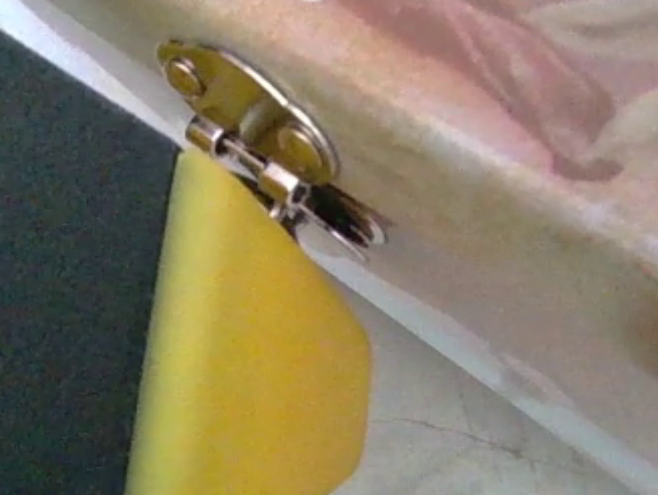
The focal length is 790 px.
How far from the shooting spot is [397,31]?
7.0cm

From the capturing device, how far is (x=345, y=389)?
0.083 meters

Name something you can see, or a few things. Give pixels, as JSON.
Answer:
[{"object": "tin", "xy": [644, 71]}]

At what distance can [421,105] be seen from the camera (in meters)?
0.067

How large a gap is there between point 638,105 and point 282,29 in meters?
0.030

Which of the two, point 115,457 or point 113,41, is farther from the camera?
point 113,41

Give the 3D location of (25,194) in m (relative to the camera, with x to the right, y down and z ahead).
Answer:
(-0.022, -0.004, 0.055)

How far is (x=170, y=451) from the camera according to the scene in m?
0.059

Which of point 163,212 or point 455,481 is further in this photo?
point 455,481

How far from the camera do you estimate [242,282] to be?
6.4 cm

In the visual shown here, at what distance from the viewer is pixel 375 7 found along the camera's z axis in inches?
2.83

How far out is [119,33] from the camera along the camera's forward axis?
0.102 m

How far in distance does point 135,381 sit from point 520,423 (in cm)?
13.1

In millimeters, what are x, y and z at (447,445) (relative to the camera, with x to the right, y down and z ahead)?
(25, 43, 174)

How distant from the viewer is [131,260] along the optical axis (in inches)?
2.33

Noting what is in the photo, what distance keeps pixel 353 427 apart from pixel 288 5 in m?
0.044

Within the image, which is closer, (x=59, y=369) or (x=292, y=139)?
(x=59, y=369)
